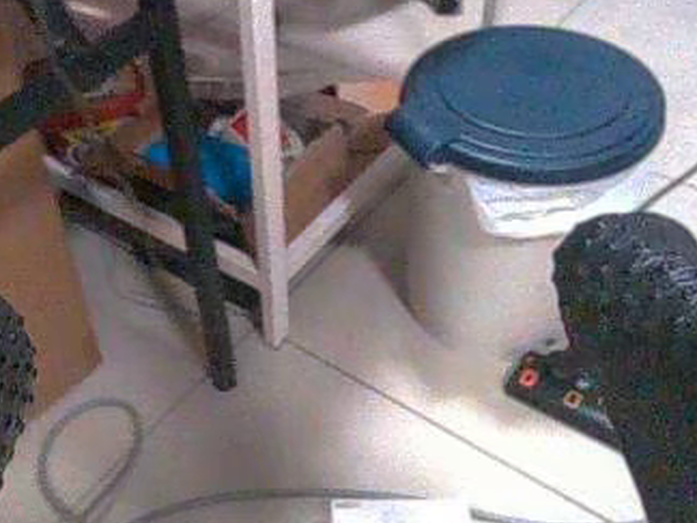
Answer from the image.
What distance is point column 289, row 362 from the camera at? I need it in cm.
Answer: 102.0 centimetres from the camera.
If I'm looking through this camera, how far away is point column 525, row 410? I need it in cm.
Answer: It's roughly 98.7 centimetres from the lens.
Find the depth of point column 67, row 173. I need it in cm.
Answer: That's 107.6 centimetres.
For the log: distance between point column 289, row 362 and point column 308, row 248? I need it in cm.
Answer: About 13.5 centimetres.
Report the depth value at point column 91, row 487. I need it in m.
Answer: Close to 0.902 metres.
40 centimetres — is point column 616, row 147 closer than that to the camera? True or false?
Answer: false
